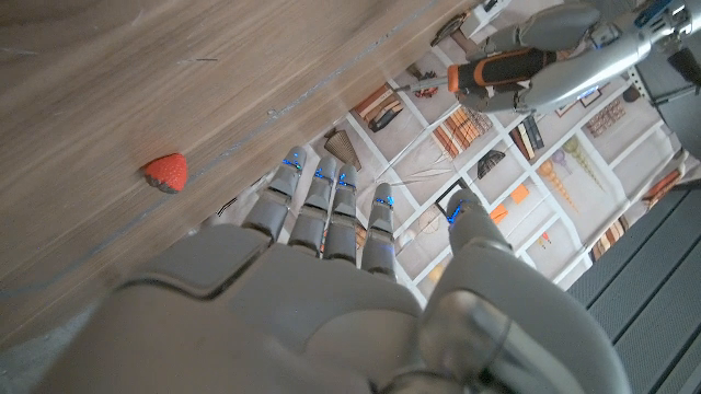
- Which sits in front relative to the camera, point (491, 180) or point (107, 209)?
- Comparing point (491, 180) with point (107, 209), the nearer to the camera is point (107, 209).
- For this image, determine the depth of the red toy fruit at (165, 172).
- The red toy fruit at (165, 172) has a depth from the camera of 0.296 meters.
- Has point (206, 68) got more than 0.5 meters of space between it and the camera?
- no
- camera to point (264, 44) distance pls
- The depth of point (264, 44) is 0.264 meters.
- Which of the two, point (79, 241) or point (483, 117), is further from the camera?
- Between point (483, 117) and point (79, 241), the one that lies farther from the camera is point (483, 117).
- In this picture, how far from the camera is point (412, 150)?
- Seen from the camera, point (412, 150) lies at a depth of 0.729 meters.
